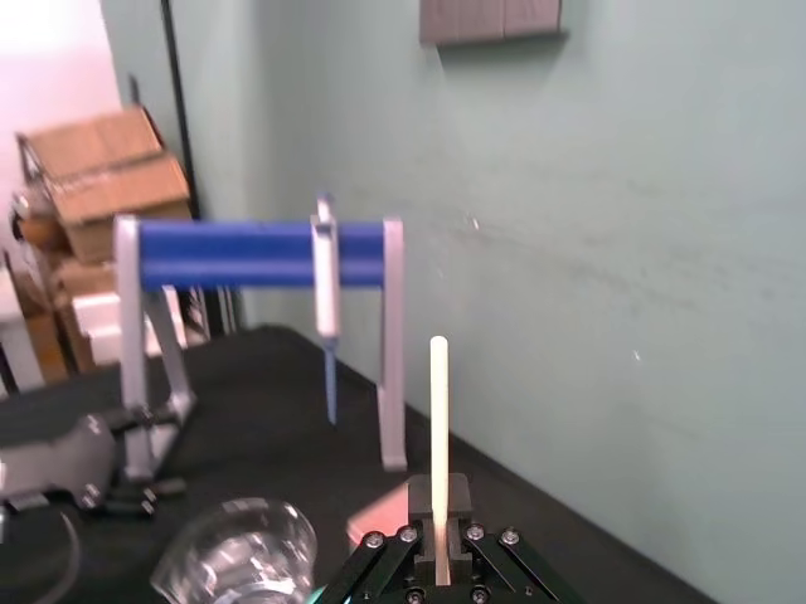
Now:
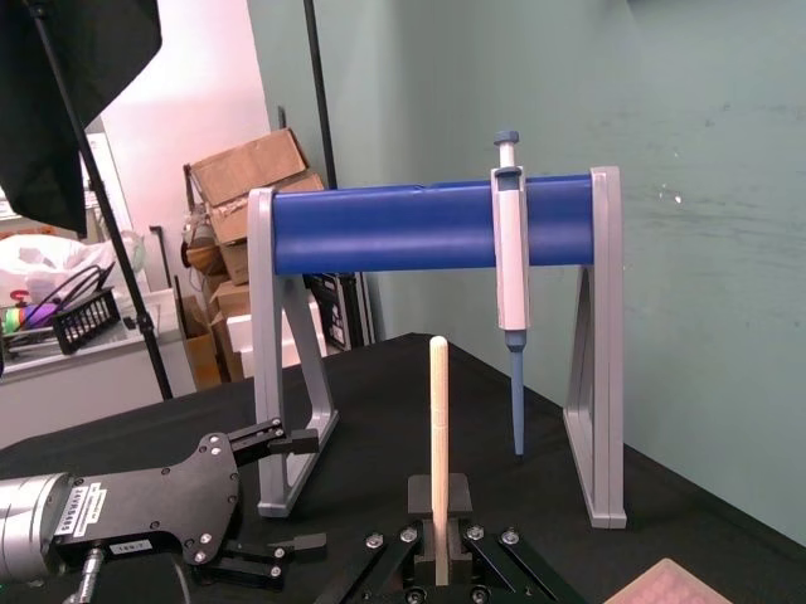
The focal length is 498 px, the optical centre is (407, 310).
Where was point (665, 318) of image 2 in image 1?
[467, 314]
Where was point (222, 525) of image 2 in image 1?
[105, 480]
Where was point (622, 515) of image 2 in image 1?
[403, 459]
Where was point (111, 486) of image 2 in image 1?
[8, 459]
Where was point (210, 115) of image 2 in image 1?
[45, 74]
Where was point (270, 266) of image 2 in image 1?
[137, 281]
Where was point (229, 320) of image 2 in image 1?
[76, 302]
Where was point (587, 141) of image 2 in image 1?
[413, 168]
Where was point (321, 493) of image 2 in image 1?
[182, 461]
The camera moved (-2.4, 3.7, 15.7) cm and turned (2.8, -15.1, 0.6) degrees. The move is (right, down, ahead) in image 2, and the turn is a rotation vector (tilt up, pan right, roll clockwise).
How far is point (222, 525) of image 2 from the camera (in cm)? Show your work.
Same point in image 1: (105, 480)
Lens distortion: small
With the camera's turn undone = (105, 480) rotated by (-2.8, 15.1, -0.6) degrees = (261, 489)
Parallax in x = 261 - 222 = 39 px
Pixels from centre = 261 - 407 = -146 px
Depth = (focal length · move right - pixels from centre · move ahead) / parallax = (498 · (-2.4) - (-146) · 15.7) / 39 = (-1195.2 - (-2292.2)) / 39 = 1097 / 39 = 28.1 cm
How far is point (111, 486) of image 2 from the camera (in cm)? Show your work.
Same point in image 1: (8, 459)
Lens distortion: small
With the camera's turn undone = (8, 459) rotated by (-2.8, 15.1, -0.6) degrees = (187, 464)
Parallax in x = 187 - 111 = 76 px
Pixels from centre = 187 - 407 = -220 px
Depth = (focal length · move right - pixels from centre · move ahead) / parallax = (498 · (-2.4) - (-220) · 15.7) / 76 = (-1195.2 - (-3454)) / 76 = 2258.8 / 76 = 29.7 cm
